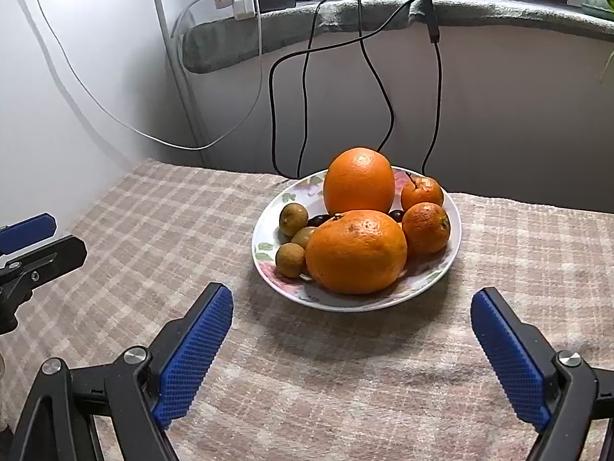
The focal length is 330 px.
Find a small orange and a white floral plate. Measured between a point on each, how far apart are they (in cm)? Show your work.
Small orange: pixel (425, 220), depth ≈ 23.6 cm
White floral plate: pixel (419, 276), depth ≈ 23.5 cm
Offset in the image plane ≈ 4.1 cm
Depth offset = 23.6 - 23.5 = 0.1 cm
Total distance = sqrt(offset in the image plane^2 + depth offset^2) = sqrt(4.1^2 + 0.1^2) = 4.1 cm
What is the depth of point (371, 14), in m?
0.37
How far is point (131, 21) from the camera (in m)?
0.42
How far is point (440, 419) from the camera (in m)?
0.16
